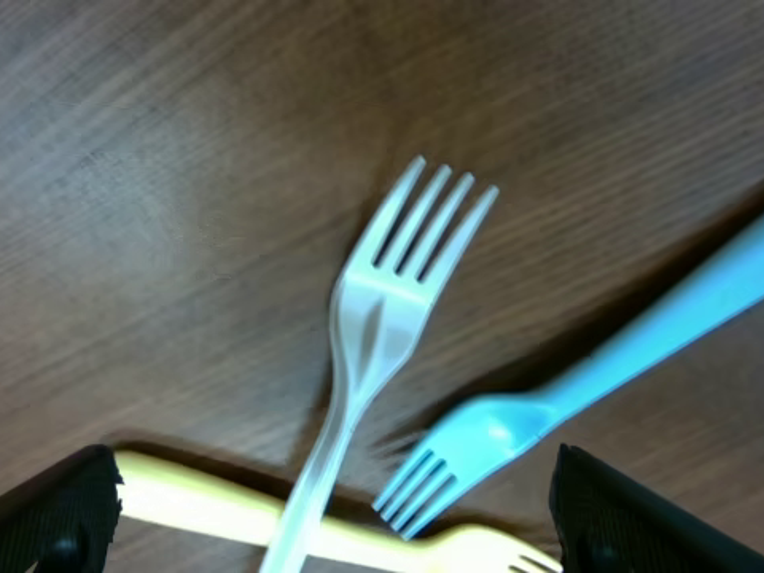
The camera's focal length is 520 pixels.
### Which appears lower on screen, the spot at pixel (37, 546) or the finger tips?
The spot at pixel (37, 546) is lower in the image.

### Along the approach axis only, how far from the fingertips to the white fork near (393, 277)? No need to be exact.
2 in along the approach axis.

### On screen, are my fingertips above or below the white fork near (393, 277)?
The fingertips appear below the white fork near (393, 277) in the photo.

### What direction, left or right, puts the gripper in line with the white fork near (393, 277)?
From what I can see, right.

